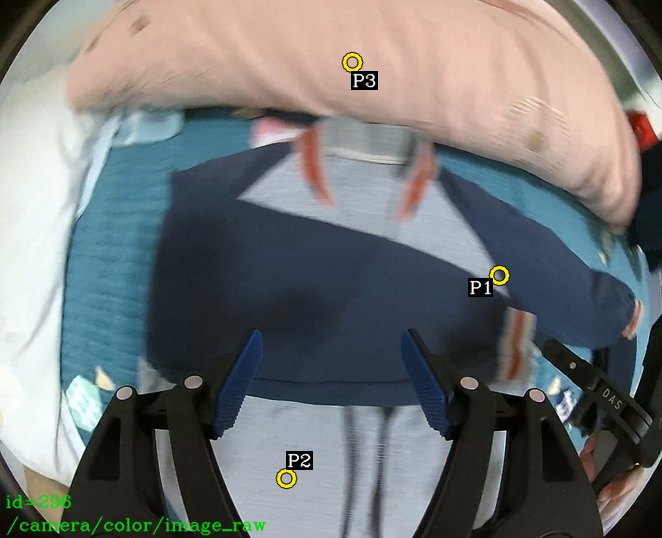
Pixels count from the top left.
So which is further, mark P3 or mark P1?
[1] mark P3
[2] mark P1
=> [2] mark P1
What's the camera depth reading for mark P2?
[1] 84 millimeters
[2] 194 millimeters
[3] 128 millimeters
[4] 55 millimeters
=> [2] 194 millimeters
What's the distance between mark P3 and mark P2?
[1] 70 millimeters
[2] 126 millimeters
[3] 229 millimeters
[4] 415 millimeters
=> [4] 415 millimeters
